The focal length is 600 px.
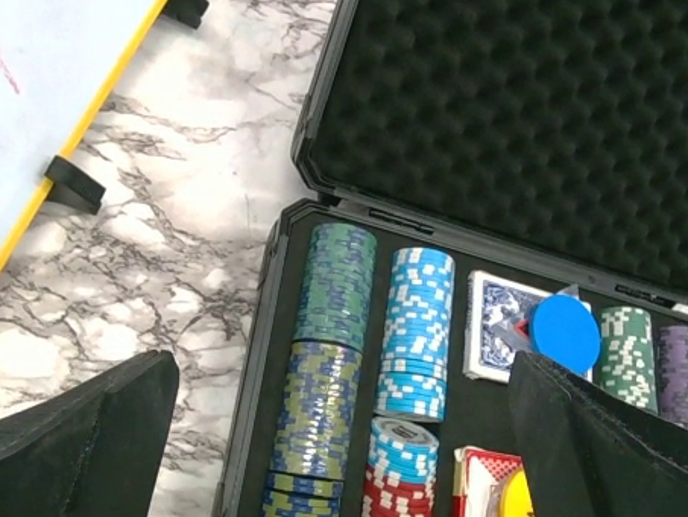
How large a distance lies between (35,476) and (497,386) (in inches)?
11.82

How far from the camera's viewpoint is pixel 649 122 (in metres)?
0.399

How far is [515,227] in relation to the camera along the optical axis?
0.398 meters

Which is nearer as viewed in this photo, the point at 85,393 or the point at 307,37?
the point at 85,393

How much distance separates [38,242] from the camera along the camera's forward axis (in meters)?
0.341

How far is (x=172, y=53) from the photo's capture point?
0.409 meters

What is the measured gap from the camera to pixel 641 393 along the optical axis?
1.197 ft

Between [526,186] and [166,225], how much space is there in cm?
23.3

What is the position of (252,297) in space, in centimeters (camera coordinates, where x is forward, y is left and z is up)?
(37.3, 5.6, -2.4)

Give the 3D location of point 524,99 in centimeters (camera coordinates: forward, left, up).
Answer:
(37.9, -11.5, 10.1)

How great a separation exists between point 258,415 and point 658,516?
0.249m

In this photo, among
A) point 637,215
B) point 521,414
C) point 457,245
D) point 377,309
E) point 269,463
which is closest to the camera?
point 521,414

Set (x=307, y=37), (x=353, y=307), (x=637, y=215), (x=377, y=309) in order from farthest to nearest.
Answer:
(x=307, y=37) > (x=637, y=215) > (x=377, y=309) > (x=353, y=307)

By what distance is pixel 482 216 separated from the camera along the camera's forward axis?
0.392 metres

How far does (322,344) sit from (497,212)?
0.527 feet

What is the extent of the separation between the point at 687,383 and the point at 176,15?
1.379ft

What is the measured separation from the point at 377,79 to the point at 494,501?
0.816ft

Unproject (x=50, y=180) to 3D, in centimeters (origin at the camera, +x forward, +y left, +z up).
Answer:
(32.0, 15.4, 4.1)

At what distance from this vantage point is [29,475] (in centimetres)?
8.4

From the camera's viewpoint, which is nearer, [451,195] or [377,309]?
[377,309]

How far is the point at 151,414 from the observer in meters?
0.131

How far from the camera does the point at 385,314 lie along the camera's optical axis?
0.342m

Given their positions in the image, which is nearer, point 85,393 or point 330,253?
point 85,393
